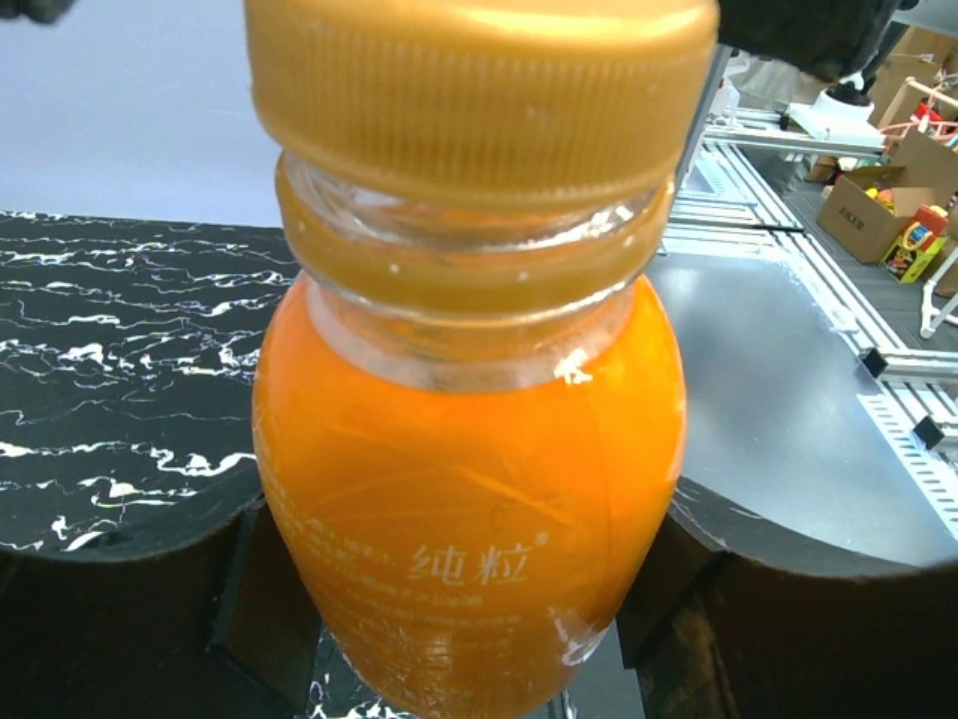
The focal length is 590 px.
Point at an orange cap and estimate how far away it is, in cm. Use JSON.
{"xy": [520, 105], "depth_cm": 4.7}
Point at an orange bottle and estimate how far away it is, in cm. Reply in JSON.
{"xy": [470, 393], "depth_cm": 6.7}
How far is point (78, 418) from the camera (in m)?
0.535
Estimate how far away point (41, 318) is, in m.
0.623
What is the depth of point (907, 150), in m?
2.498
